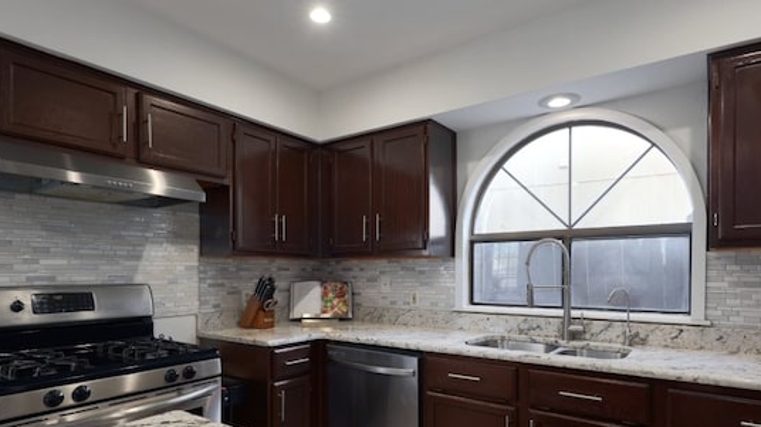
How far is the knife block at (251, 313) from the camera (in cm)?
305.2
